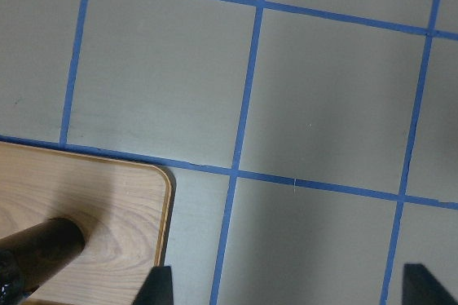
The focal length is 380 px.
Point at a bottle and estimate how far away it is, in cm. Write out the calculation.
Position in the image: (34, 255)
Edge pixels: (8, 236), (44, 283)
Span in the image = √((44 - 8)² + (283 - 236)²) = 59 px
True span ≈ 6.5 cm
Depth = focal length × true span / span in the image = 380 × 6.5 / 59 = 41.9 cm
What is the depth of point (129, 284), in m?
0.531
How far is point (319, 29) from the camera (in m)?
0.533
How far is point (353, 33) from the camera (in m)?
0.535
